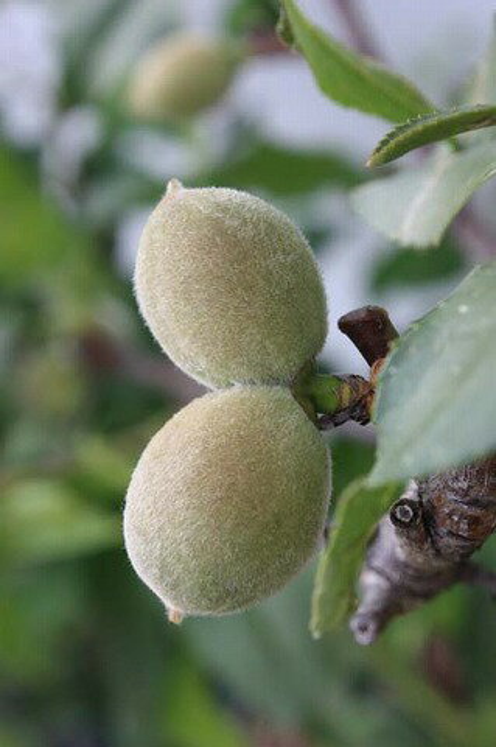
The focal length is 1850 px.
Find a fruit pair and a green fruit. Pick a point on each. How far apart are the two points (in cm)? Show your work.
Fruit pair: at (234, 433), depth: about 21.9 cm
Green fruit: at (227, 501), depth: about 21.5 cm
Offset across the image: about 0.8 cm
Depth offset = 21.9 - 21.5 = 0.4 cm
Straight-line distance = sqrt(offset across the image^2 + depth offset^2) = sqrt(0.8^2 + 0.4^2) = 0.9 cm
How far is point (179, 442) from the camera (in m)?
0.22
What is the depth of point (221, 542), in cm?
21.4
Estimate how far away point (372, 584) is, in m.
0.25
